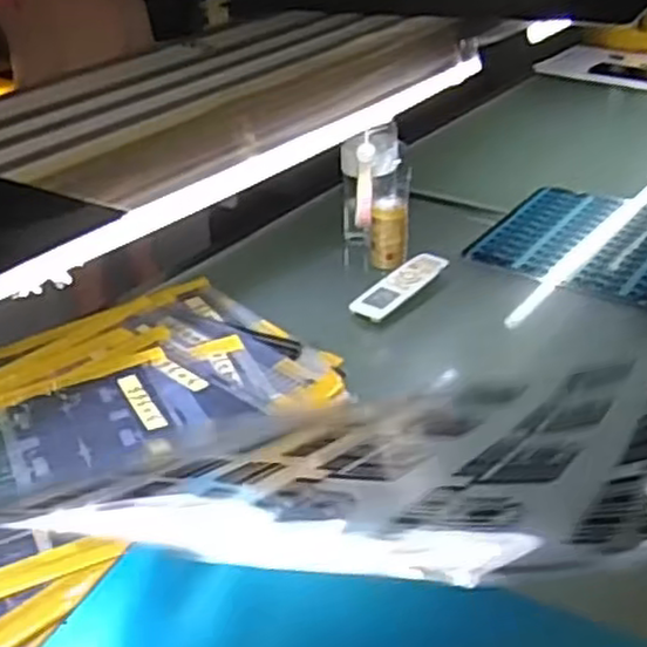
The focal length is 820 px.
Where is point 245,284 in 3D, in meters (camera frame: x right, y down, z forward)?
(-0.120, -0.060, 1.264)

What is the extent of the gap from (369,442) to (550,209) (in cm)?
88.5

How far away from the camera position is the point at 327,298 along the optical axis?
124.9 cm

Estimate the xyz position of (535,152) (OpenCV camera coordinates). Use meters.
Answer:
(0.474, -0.382, 1.891)

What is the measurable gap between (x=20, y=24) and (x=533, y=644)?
1.584m

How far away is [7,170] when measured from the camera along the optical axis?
2.278ft

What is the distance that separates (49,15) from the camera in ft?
5.441

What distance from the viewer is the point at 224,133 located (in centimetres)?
78.2

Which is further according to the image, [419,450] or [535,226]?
[535,226]

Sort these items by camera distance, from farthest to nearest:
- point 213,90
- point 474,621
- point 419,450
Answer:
point 213,90
point 474,621
point 419,450

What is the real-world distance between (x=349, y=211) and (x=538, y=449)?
802 millimetres

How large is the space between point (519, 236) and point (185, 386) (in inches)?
21.44

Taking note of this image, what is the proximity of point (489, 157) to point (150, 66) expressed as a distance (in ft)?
3.579

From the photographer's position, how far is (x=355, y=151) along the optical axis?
111.4 cm

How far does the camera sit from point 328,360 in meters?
0.955

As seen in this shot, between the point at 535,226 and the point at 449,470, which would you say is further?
the point at 535,226

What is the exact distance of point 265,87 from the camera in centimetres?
87.7

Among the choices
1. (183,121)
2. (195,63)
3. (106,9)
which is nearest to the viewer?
(183,121)

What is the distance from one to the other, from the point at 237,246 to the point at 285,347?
32.8cm

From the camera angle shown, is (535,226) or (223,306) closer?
(223,306)

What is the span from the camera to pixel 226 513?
1.165 feet

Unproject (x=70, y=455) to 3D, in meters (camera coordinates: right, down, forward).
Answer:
(-0.257, 0.134, 0.821)

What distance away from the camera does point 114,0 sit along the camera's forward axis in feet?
5.330
